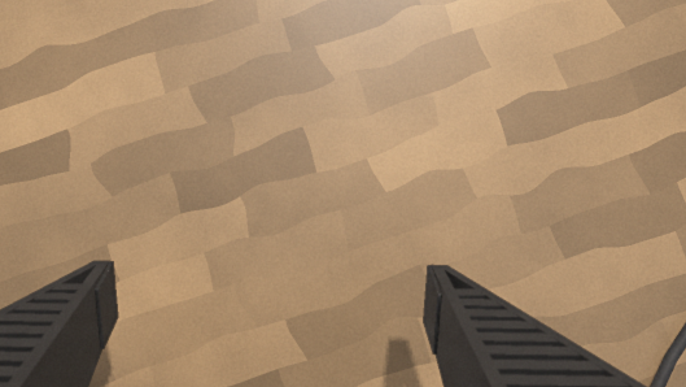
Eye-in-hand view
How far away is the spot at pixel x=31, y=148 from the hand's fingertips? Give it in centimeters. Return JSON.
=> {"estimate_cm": 9.2}
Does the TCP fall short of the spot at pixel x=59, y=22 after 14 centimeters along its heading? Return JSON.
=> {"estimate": false}
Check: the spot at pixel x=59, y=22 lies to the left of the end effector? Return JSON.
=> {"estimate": true}
